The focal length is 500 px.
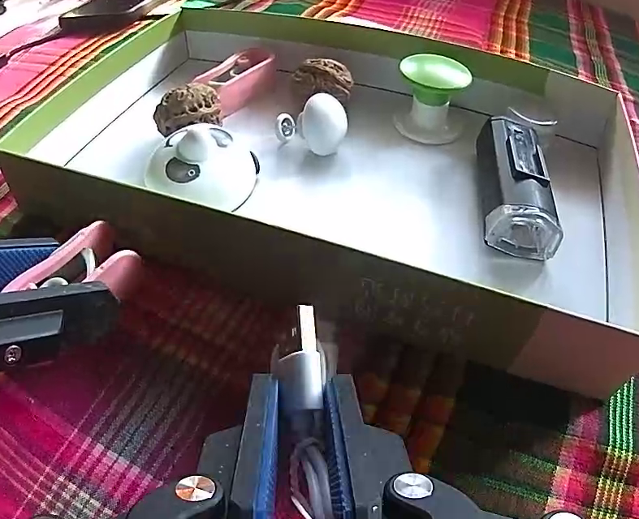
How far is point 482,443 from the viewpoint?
0.431 feet

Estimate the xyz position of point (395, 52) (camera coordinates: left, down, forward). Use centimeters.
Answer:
(-3.9, -10.3, 23.3)

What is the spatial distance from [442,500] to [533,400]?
79 mm

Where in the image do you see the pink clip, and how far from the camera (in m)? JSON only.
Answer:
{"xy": [71, 268], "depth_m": 0.138}

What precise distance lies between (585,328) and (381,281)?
0.057 metres

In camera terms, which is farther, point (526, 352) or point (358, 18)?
point (358, 18)

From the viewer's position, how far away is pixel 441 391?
14.2 centimetres

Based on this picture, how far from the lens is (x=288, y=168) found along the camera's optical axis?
0.209 metres

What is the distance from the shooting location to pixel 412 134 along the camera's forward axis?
22.2 centimetres

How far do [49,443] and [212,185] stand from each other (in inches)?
4.18

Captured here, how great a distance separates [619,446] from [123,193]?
0.575 feet

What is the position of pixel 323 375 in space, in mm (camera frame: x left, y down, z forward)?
(-1, 28, 119)

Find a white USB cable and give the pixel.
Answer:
(300, 361)

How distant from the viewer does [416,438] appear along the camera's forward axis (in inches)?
5.24

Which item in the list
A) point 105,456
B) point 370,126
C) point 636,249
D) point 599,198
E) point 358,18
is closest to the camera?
point 105,456

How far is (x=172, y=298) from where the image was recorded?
0.164 meters

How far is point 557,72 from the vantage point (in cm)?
20.7

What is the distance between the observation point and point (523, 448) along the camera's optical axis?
13.0 cm

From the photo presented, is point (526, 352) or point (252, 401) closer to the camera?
point (252, 401)
